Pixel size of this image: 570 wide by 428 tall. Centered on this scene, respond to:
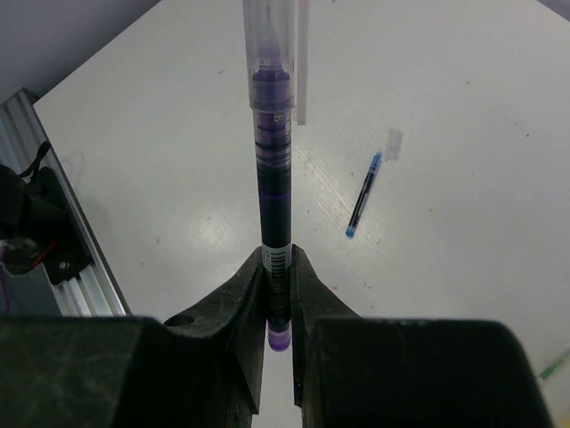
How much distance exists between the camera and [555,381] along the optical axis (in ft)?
1.157

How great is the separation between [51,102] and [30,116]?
0.141 feet

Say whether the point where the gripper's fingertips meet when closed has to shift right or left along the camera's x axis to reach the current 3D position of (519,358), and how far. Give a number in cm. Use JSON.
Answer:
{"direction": "right", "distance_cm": 2.7}

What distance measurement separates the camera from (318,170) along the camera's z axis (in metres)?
0.475

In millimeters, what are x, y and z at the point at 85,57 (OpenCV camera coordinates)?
(-405, -302, 678)

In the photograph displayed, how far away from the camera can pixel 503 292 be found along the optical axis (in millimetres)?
385

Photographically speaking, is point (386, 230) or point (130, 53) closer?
point (386, 230)

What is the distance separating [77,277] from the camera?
1.702 ft

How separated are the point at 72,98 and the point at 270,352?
1.847 ft

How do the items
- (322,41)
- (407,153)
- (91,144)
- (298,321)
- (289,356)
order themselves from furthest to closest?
(91,144) > (322,41) > (407,153) > (289,356) > (298,321)

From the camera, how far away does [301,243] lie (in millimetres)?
454

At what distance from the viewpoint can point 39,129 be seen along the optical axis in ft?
2.033

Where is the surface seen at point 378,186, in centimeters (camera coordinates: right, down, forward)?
(11.1, -3.3, 45.0)

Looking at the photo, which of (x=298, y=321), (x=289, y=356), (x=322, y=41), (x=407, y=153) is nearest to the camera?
(x=298, y=321)

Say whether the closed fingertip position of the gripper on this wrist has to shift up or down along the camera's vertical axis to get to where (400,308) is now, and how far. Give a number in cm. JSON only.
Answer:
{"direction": "down", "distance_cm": 9.3}

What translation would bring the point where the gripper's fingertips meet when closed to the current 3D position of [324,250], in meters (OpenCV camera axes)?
(0.047, 0.029, 0.296)

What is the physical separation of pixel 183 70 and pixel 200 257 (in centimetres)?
31.8

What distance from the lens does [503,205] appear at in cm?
40.9

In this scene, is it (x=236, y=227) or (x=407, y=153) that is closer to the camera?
(x=407, y=153)

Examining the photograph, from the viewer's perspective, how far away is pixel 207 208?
1.642ft

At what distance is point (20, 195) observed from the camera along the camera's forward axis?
1.498 feet

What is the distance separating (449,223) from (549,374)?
0.181m

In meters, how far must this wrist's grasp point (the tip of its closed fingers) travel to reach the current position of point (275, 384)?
0.326

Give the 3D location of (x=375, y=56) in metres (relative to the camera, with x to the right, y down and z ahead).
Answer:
(0.120, -0.224, 0.502)

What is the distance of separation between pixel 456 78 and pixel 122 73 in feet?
1.782

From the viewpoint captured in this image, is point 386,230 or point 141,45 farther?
point 141,45

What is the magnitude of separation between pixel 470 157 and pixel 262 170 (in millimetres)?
412
